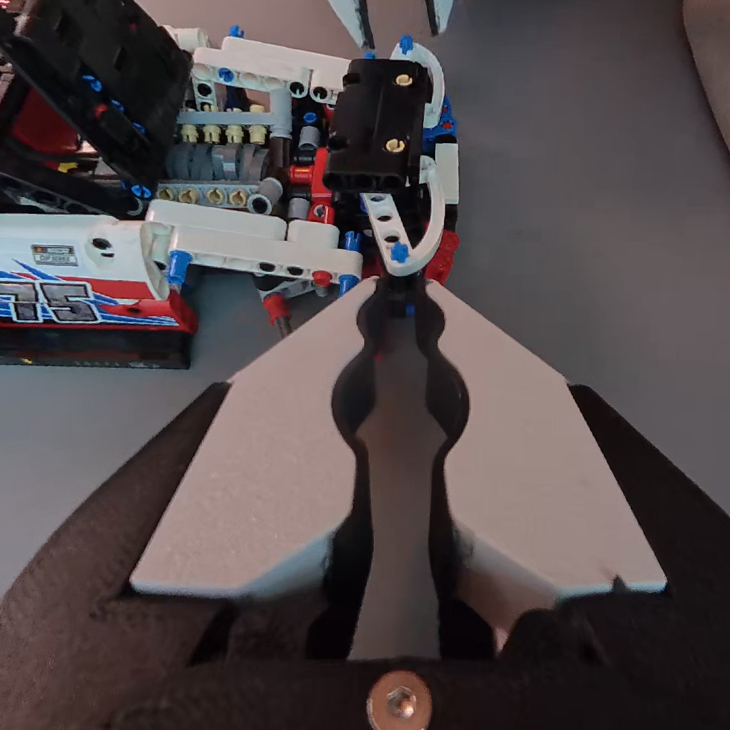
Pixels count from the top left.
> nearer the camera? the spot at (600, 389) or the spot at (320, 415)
the spot at (320, 415)
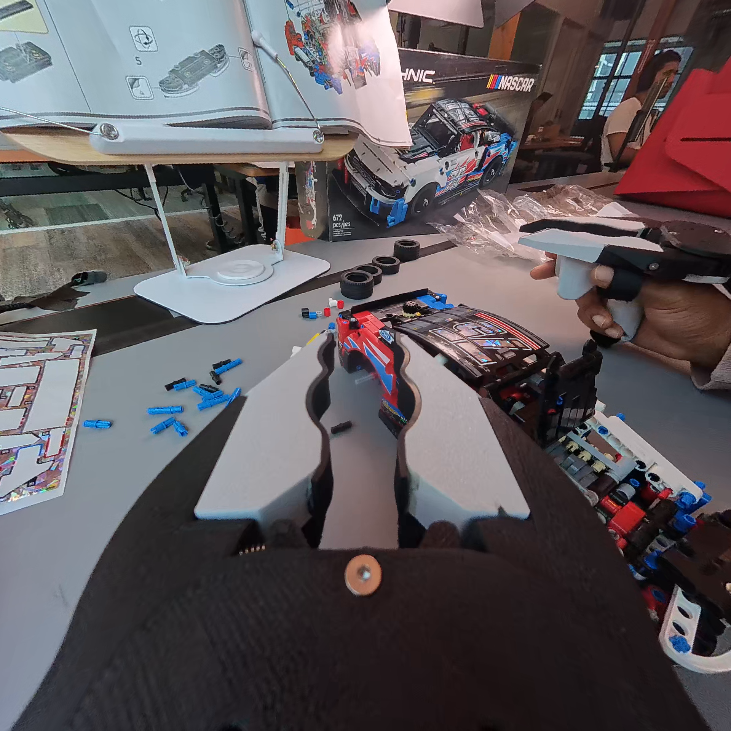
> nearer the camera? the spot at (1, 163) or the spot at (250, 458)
the spot at (250, 458)
